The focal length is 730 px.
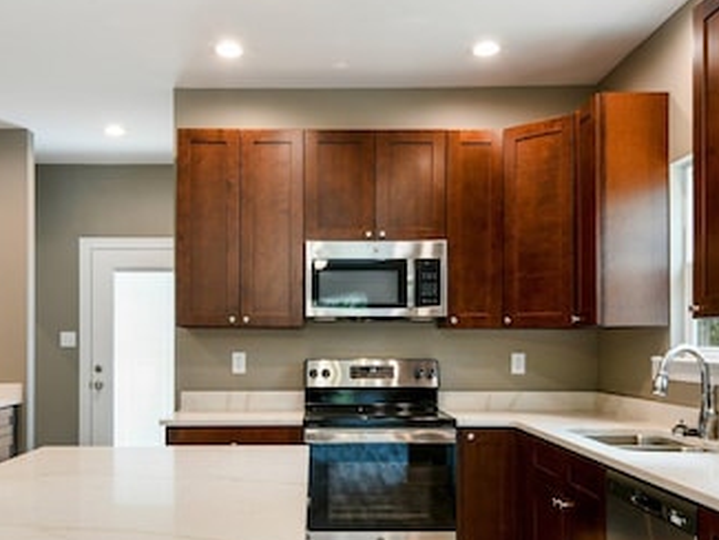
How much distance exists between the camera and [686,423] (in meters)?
3.10

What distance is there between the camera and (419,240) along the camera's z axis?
4.01 m

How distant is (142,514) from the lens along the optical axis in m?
1.45

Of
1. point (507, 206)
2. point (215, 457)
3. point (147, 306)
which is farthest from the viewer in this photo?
point (147, 306)

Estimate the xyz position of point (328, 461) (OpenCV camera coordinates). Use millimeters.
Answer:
(-154, 939, 3505)

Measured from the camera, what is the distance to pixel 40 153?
564 centimetres

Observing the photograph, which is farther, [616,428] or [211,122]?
[211,122]

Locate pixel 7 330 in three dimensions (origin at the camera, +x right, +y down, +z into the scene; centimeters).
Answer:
(-235, 41, 473)

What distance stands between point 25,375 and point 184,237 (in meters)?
1.73

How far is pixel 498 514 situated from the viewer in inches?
141

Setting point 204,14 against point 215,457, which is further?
point 204,14

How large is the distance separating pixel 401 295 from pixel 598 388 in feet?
4.20

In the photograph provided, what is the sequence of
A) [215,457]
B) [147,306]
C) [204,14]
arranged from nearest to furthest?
[215,457] → [204,14] → [147,306]

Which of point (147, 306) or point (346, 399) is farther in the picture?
point (147, 306)

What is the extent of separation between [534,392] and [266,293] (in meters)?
1.64

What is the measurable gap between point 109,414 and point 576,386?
3.66m

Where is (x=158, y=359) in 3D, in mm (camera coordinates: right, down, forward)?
(-1669, 746, 5914)

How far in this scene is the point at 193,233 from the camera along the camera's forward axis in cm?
393

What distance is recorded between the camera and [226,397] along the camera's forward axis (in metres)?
4.15

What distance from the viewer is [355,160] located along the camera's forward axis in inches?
159

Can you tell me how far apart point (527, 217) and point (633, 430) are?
4.04 feet

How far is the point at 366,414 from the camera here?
397 cm

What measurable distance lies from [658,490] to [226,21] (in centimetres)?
262
